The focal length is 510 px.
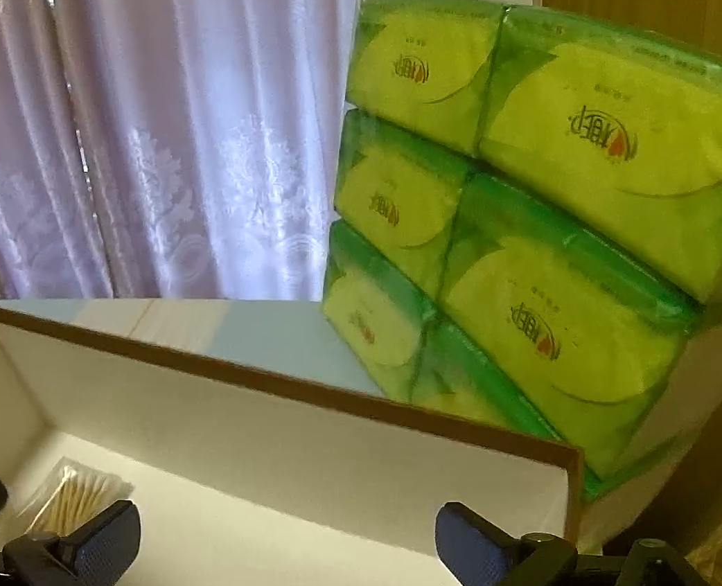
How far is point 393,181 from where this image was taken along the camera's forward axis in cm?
30.5

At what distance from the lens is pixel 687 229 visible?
0.15 metres

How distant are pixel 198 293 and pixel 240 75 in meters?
0.66

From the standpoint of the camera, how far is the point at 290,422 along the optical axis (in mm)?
218

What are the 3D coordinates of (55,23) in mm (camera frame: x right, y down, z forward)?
(-687, -692, 971)

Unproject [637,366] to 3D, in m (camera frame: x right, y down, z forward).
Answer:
(0.102, 0.022, 0.170)

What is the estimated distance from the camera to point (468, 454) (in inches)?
7.59

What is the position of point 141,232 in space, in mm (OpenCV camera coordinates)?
(-588, -181, 1323)

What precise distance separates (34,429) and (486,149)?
347mm

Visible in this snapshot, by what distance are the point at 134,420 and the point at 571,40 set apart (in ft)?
0.96

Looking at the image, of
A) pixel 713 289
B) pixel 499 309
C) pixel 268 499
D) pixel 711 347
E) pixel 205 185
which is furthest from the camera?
pixel 205 185

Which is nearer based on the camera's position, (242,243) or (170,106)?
(170,106)

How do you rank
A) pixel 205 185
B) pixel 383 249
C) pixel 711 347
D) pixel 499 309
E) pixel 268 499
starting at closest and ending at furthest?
pixel 711 347 → pixel 499 309 → pixel 268 499 → pixel 383 249 → pixel 205 185

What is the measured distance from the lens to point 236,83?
1.13m

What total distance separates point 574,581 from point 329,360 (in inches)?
12.40

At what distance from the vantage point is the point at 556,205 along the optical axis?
202 mm

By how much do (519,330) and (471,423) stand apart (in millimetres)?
60

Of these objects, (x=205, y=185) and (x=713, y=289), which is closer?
(x=713, y=289)

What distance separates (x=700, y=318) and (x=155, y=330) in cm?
39.2

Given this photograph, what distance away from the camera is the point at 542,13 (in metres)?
0.19

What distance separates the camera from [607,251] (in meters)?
0.18

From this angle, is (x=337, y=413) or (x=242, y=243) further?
(x=242, y=243)

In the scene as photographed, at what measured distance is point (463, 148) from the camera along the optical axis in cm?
24.7
